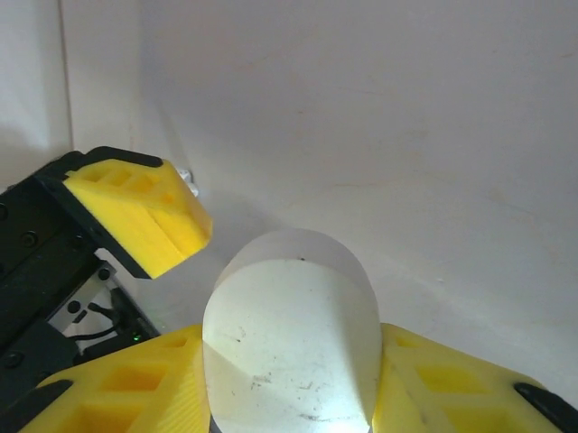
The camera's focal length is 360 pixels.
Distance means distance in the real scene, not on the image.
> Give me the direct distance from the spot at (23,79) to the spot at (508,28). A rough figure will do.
Close to 23 inches.
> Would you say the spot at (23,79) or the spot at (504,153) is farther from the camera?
The spot at (23,79) lies farther out.
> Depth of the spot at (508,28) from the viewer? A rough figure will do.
Close to 5 inches.
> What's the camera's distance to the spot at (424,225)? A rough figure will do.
Close to 6 inches.
